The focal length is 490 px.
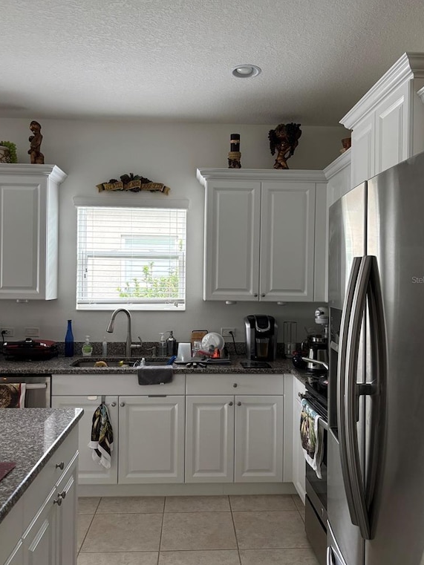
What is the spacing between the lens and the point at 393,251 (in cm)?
126

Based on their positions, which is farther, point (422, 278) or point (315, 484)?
point (315, 484)

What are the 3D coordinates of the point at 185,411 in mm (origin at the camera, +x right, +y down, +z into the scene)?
(-186, 900, 3406)

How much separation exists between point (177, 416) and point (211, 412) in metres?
0.23

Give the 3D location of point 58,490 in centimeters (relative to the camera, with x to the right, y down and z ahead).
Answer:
(-57, 78, 183)

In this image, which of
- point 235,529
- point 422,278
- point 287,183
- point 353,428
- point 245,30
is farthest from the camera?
point 287,183

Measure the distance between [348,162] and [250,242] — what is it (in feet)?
3.03

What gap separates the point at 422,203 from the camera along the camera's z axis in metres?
1.13

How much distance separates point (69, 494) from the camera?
2.02m

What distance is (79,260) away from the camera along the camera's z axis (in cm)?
398

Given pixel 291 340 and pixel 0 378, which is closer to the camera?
pixel 0 378

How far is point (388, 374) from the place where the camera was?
1.28 m

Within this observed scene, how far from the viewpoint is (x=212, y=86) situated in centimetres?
322

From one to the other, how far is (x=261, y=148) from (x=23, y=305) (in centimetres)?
233

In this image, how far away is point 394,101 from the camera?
199 cm

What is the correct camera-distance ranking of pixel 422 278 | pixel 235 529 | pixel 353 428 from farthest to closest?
pixel 235 529 → pixel 353 428 → pixel 422 278

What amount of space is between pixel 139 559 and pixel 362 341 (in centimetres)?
203

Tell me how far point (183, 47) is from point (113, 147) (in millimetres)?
1486

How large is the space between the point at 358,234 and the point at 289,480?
96.9 inches

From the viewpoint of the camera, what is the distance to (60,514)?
1870 mm

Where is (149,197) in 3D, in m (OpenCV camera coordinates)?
(-0.51, -0.69, 4.00)

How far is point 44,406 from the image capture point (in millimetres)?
3280

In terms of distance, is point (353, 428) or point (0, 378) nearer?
point (353, 428)
